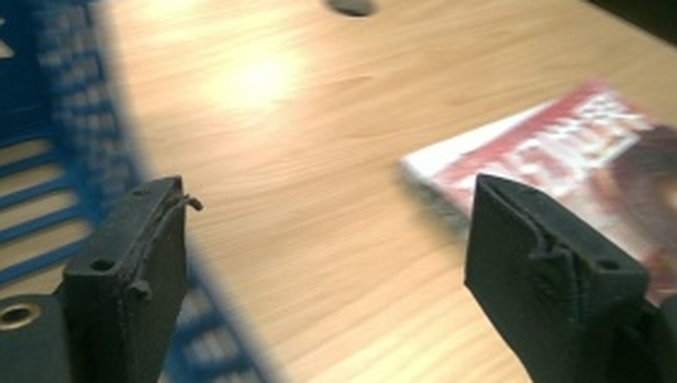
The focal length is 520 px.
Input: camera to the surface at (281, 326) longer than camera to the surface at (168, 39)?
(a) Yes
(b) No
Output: (b)
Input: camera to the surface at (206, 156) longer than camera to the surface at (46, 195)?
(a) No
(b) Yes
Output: (b)
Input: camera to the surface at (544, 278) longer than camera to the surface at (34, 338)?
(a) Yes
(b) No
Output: (a)
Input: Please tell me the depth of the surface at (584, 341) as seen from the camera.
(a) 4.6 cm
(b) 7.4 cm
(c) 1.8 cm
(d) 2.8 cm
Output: (b)
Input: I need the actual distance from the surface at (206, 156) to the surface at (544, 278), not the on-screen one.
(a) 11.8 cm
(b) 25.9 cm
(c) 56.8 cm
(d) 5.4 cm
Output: (b)
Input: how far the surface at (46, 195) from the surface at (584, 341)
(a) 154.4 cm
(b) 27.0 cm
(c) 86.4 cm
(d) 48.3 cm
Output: (b)
